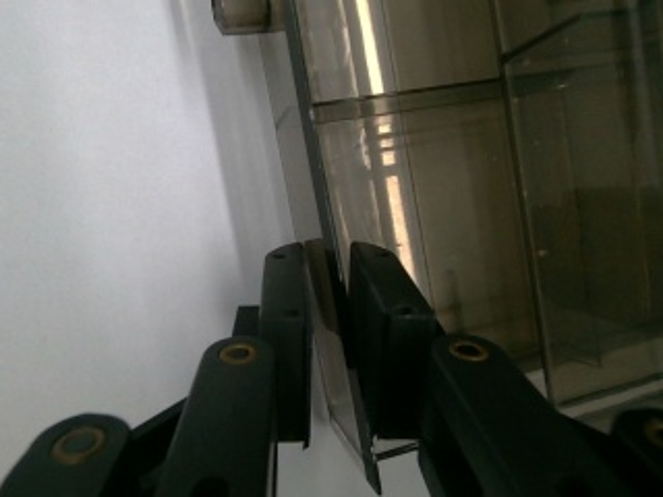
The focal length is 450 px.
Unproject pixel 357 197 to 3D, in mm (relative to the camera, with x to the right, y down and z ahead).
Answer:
(5, -11, 102)

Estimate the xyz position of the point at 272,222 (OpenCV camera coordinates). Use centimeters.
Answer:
(-1.5, -0.7, 11.5)

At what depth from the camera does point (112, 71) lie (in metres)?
0.103

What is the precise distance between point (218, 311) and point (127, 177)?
40mm

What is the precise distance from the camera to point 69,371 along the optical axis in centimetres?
10.3

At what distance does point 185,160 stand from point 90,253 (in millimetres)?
32

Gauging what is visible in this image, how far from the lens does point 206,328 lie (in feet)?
0.367

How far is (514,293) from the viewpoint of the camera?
0.120m

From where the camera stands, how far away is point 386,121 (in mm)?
105

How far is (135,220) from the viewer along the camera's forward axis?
10.6 cm

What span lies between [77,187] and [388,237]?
0.074 metres

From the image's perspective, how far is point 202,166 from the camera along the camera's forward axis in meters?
0.110

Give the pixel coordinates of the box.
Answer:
[523, 208]

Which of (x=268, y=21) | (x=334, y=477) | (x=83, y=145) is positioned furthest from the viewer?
(x=334, y=477)

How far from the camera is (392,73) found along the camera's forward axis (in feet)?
0.373

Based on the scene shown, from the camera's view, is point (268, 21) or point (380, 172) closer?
point (268, 21)

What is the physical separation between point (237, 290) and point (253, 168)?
0.032m

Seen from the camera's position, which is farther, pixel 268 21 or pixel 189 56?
pixel 189 56
